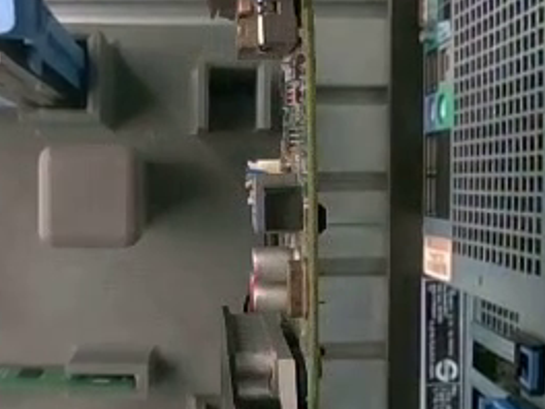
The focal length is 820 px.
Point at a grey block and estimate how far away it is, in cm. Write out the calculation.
Position in the image: (93, 203)
Opposite edges: (40, 195), (143, 195)
Span in the image = 143 - 40 = 103 px
Actual span: about 2.9 cm
Depth = focal length * actual span / span in the image = 820 * 2.9 / 103 = 23.1 cm
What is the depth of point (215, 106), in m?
0.338
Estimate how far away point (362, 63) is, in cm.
37.7
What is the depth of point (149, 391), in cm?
37.6
